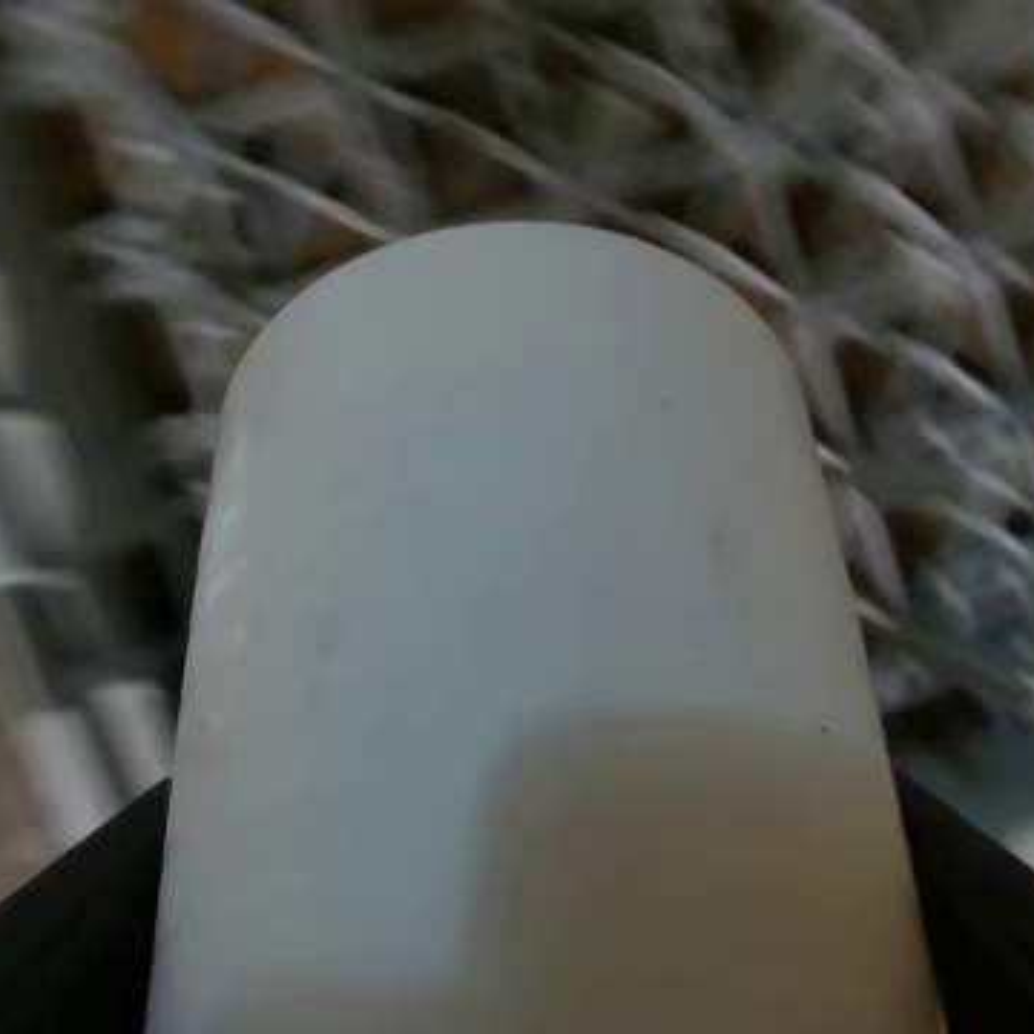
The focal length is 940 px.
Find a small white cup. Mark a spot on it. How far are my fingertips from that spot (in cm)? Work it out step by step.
Where the fingertips would meet: at (512, 855), depth ~ 9.5 cm
Small white cup: at (509, 575), depth ~ 7.1 cm
Forward = object depth - fingertip depth = 7.1 - 9.5 = -2.4 cm
Right of the fingertips ~ 0.0 cm
Down from the fingertips ~ -3.0 cm
Straight-line distance = sqrt(forward**2 + right**2 + down**2) = sqrt((-2.4)**2 + 0.0**2 + (-3.0)**2) = 3.8 cm
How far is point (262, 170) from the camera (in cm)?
27.3
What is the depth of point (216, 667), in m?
0.078
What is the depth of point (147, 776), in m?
0.224
